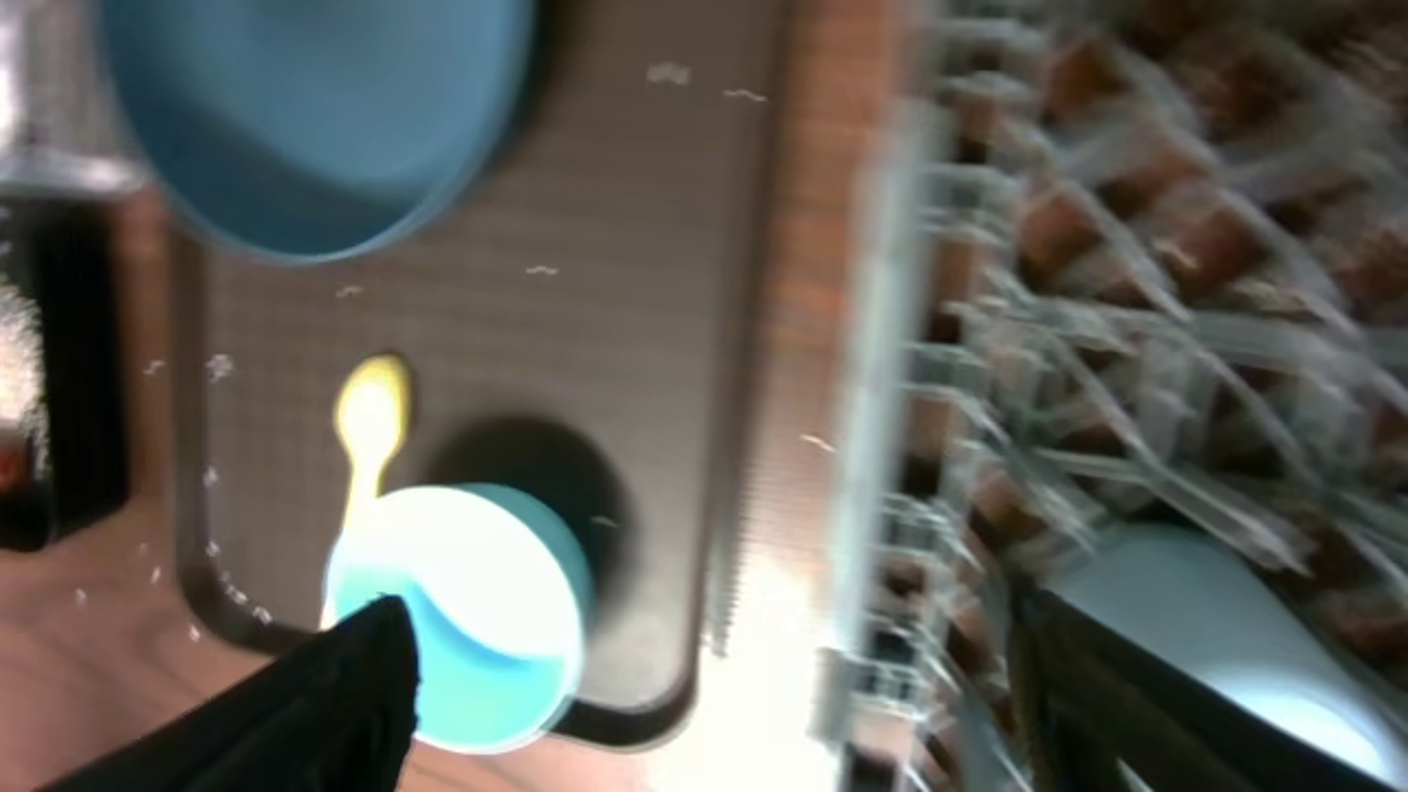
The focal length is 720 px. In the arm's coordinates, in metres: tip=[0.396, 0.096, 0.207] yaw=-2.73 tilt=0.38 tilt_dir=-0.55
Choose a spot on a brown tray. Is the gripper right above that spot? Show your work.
Brown tray: at (559, 304)
Going straight down, the gripper lands at: (812, 420)
Gap right in the image ≈ -0.114 m
Gap up in the image ≈ 0.047 m
Image right, in the arm's axes = (cos(yaw), sin(yaw)) = (cos(-2.73), sin(-2.73)) = (-0.916, -0.400)
Image up, in the arm's axes = (-sin(yaw), cos(yaw)) = (0.400, -0.916)
Move = gap right * image right + gap up * image up = -0.114 * (-0.916, -0.400) + 0.047 * (0.400, -0.916) = (0.123, 0.003) m
New position = tip + move = (0.396, 0.096) + (0.123, 0.003) = (0.519, 0.099) m
Distance to move = sqrt(0.123^2 + 0.003^2) = 0.123 m
Lined up (within 0.02 m)? 0.123 >= 0.02, so no
